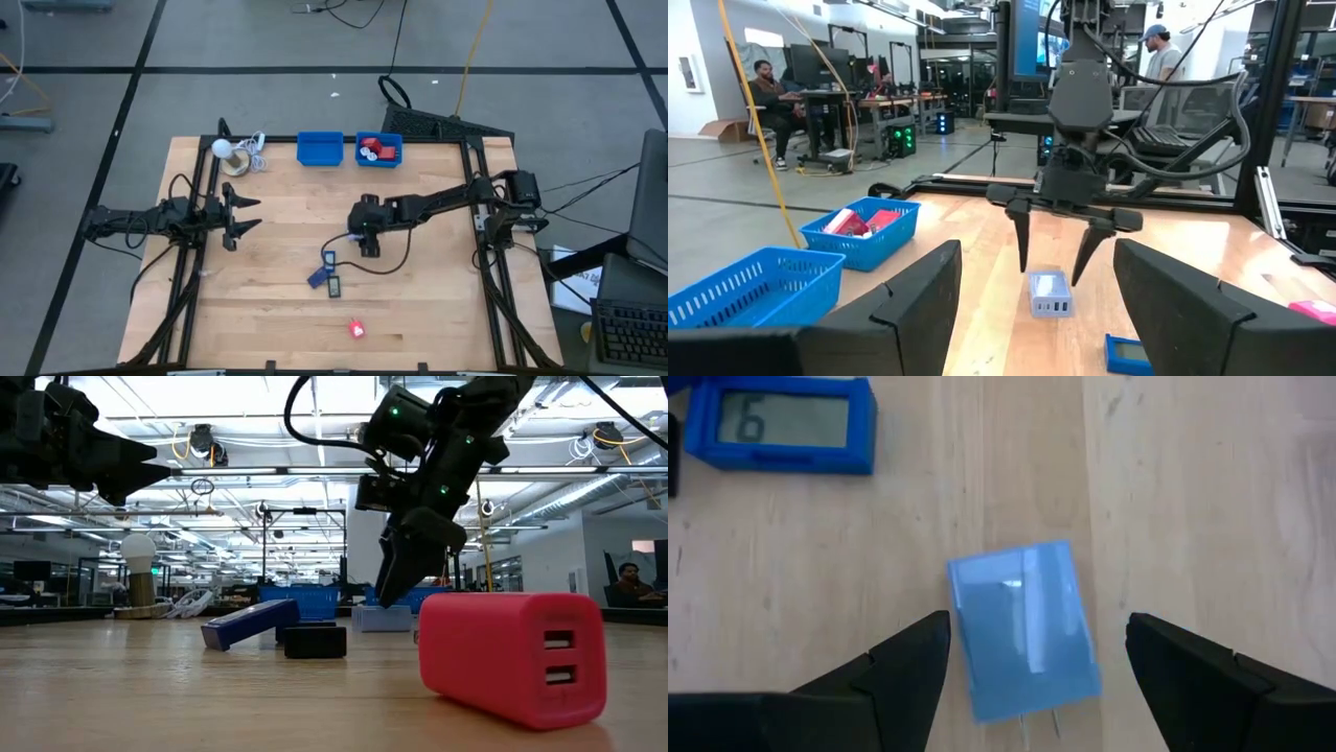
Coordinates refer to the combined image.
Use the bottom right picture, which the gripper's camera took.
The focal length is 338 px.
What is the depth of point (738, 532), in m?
0.128
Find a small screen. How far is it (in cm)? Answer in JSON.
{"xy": [784, 423], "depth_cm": 12.5}
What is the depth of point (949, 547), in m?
0.135
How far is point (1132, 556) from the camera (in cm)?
14.3
